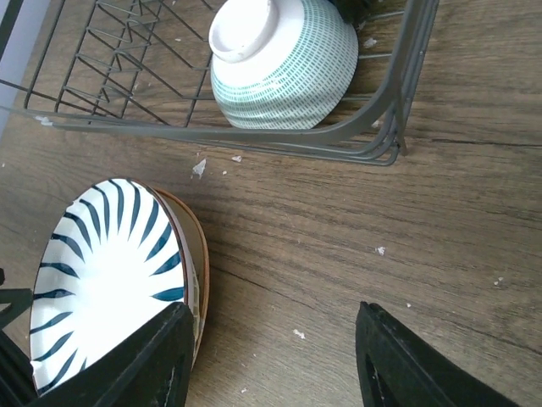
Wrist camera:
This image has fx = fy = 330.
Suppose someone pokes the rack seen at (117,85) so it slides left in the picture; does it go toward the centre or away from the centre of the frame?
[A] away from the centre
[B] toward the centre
A
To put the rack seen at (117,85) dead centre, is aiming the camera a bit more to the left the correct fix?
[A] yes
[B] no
A
